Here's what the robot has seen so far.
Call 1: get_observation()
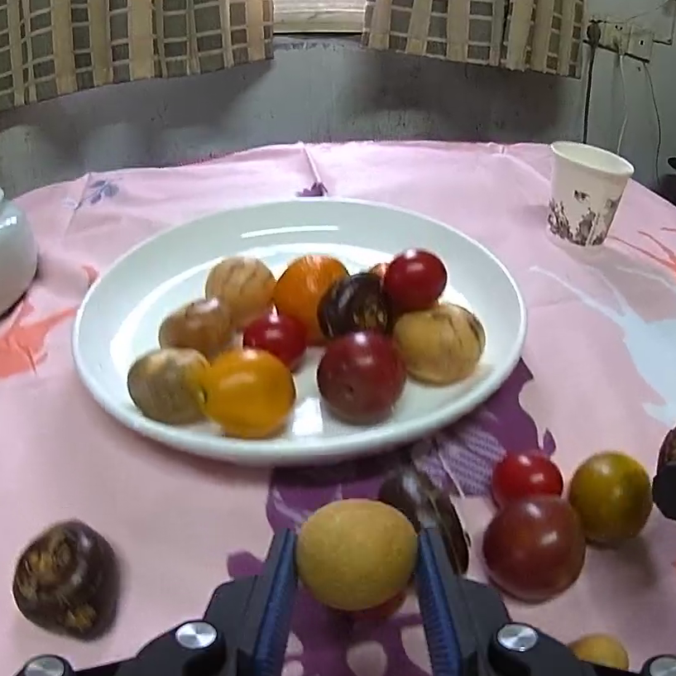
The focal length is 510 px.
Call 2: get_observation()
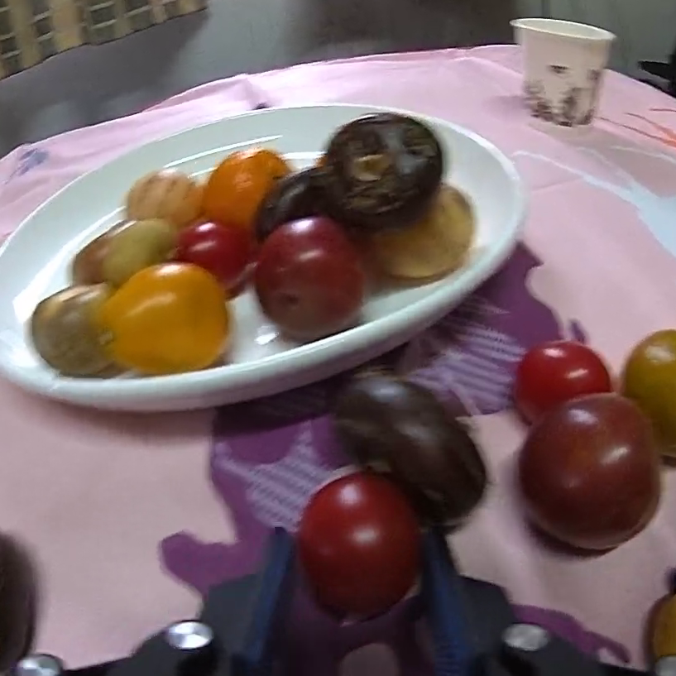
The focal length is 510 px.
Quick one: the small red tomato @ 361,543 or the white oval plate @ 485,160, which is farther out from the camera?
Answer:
white oval plate
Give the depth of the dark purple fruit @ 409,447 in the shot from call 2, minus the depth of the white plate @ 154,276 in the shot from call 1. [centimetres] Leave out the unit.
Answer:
-20.2
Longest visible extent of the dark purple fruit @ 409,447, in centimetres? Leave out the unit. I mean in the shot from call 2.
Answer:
4.2
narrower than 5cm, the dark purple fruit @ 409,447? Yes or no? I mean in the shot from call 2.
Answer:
yes
